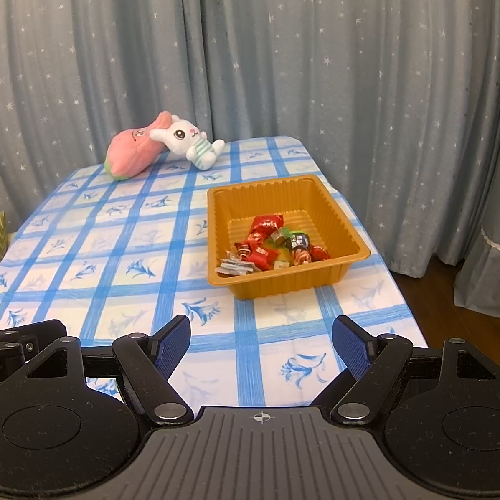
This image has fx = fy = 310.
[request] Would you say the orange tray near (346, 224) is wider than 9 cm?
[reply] yes
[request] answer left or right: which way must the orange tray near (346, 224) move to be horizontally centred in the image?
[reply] left
